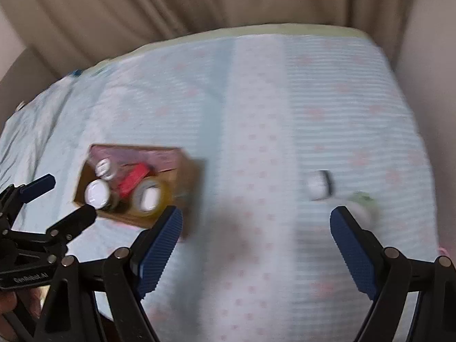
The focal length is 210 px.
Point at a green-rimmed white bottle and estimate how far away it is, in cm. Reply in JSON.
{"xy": [364, 205], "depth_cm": 31.4}
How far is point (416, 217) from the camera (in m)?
0.330
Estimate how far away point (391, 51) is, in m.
0.691
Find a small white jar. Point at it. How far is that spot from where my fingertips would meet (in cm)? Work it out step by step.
Where the fingertips would meet: pixel (255, 210), depth: about 12.9 cm
Small white jar: pixel (318, 184), depth: about 36.5 cm
Forward = object depth - fingertip depth = 36.5 - 12.9 = 23.6 cm
Right of the fingertips: about 11.4 cm
Down from the fingertips: about 2.1 cm
Distance = sqrt(forward^2 + right^2 + down^2) = sqrt(23.6^2 + 11.4^2 + 2.1^2) = 26.3 cm
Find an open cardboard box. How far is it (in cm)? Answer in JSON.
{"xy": [189, 179], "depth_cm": 43.3}
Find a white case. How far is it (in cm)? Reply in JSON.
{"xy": [150, 198], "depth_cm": 42.9}
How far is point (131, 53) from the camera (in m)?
0.811
